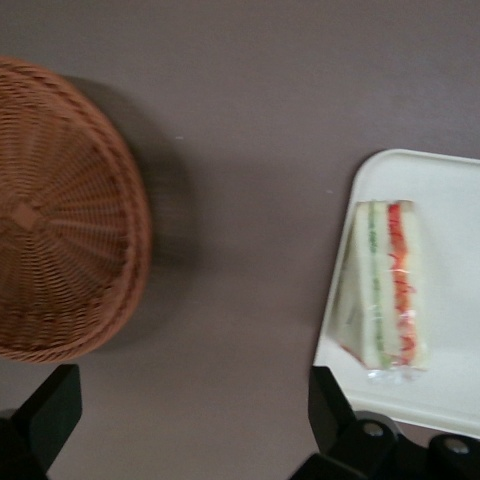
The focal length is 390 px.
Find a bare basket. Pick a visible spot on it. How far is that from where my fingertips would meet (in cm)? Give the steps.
Where the fingertips would meet: at (197, 369), depth: about 16.3 cm
Bare basket: at (14, 204), depth: about 39.8 cm
Forward = object depth - fingertip depth = 39.8 - 16.3 = 23.5 cm
Right of the fingertips: about -20.7 cm
Down from the fingertips: about -9.4 cm
Distance = sqrt(forward^2 + right^2 + down^2) = sqrt(23.5^2 + (-20.7)^2 + (-9.4)^2) = 32.7 cm
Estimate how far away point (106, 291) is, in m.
0.398
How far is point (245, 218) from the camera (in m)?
0.374
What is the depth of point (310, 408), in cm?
14.4
